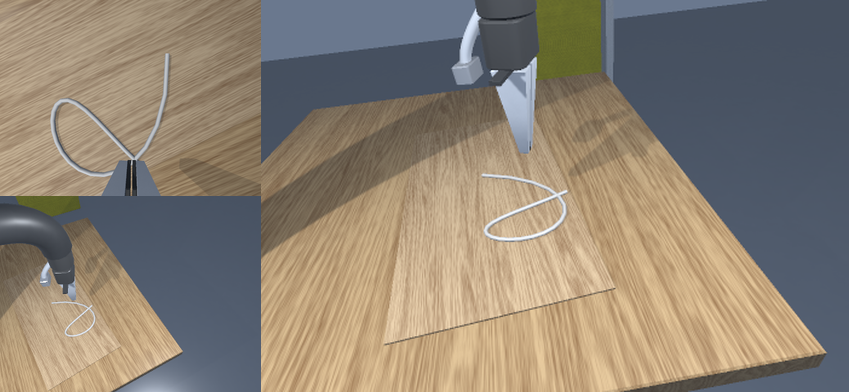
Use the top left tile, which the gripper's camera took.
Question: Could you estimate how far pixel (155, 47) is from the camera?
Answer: 0.178 metres.

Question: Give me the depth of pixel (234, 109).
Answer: 0.187 metres.

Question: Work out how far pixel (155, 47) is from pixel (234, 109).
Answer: 0.135 metres.

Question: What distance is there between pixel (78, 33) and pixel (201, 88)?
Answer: 0.173 metres.

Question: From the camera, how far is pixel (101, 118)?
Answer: 0.182 metres.

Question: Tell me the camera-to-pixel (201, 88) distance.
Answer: 0.183 metres.

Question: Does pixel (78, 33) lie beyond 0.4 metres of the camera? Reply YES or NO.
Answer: NO.

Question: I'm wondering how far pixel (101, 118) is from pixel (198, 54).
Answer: 0.151 metres.

